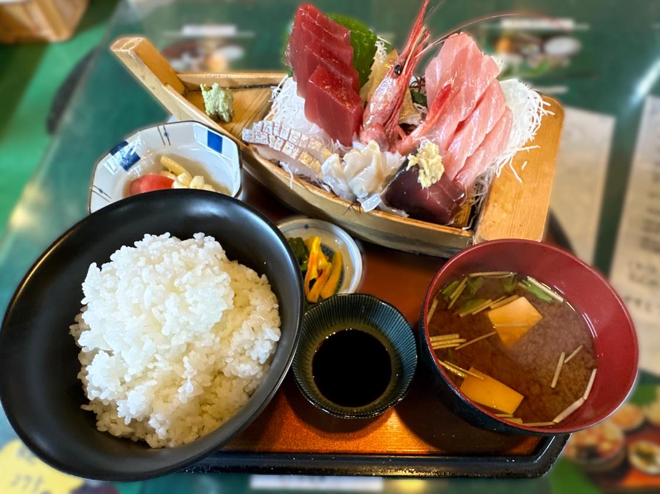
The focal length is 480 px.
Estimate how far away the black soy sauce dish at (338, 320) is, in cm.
33.1
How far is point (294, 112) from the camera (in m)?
0.406
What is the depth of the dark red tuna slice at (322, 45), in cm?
36.3
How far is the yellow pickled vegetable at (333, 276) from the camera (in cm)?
37.6
